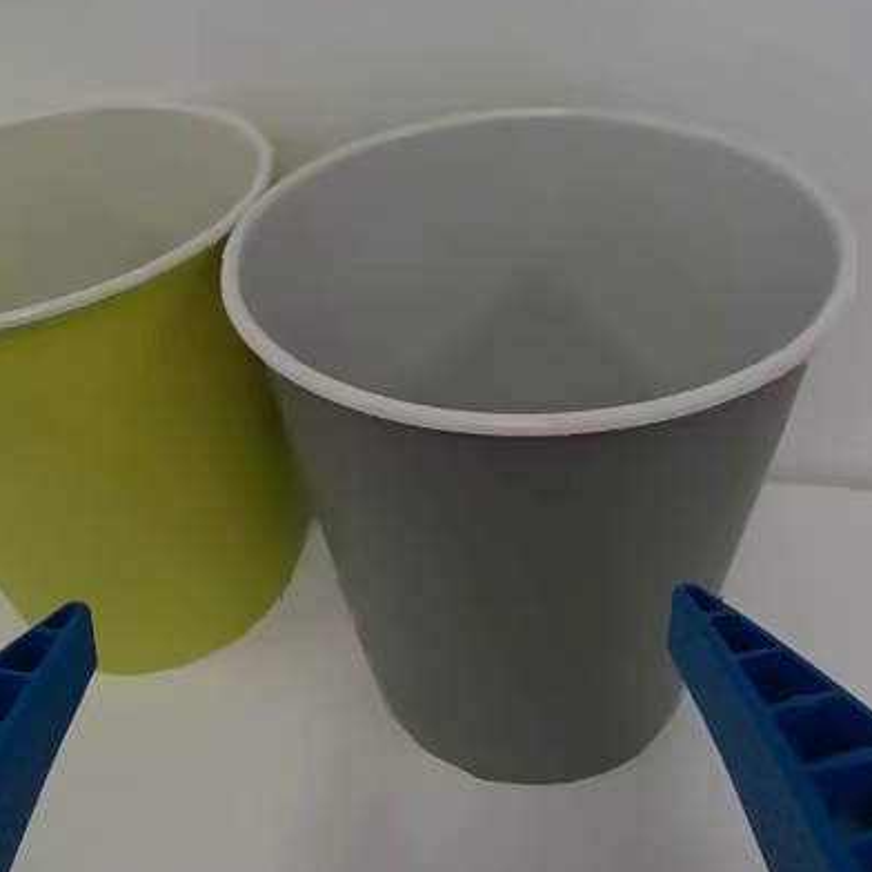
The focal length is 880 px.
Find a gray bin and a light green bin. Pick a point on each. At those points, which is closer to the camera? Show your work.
Gray bin: at (532, 474), depth ≈ 23.2 cm
Light green bin: at (63, 432), depth ≈ 32.4 cm
Compare the depths: 23.2 < 32.4
Answer: gray bin
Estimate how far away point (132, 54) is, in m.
0.41
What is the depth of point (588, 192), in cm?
38.0
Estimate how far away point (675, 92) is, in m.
0.38
